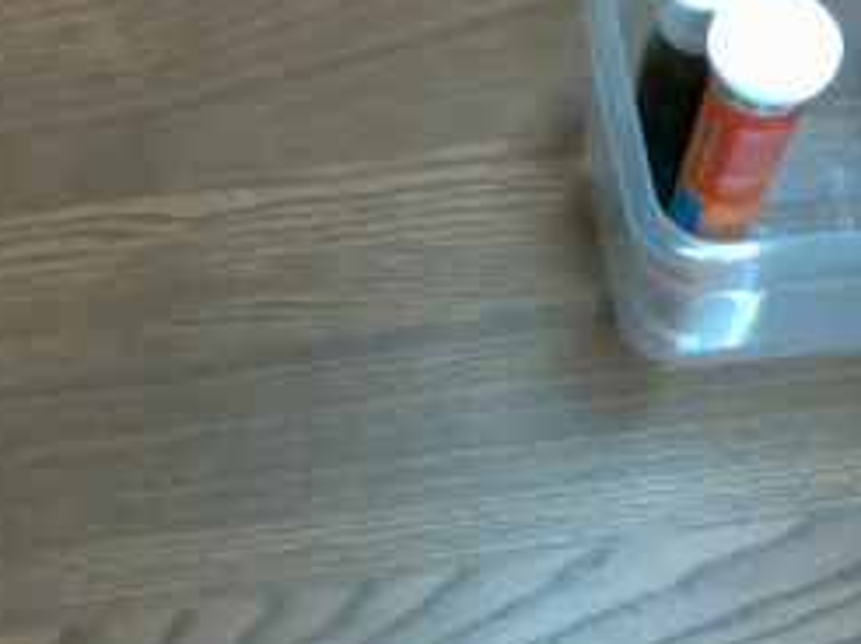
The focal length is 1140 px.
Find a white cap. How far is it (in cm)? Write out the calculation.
Location: (778, 36)
Edges: (708, 47), (841, 47)
Size in the image = 841 − 708 = 133 px
Real size ≈ 3.4 cm
Depth = focal length × real size / size in the image = 1140 × 3.4 / 133 = 29.1 cm
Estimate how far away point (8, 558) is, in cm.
38.5
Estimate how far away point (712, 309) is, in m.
0.35
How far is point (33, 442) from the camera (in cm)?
40.1
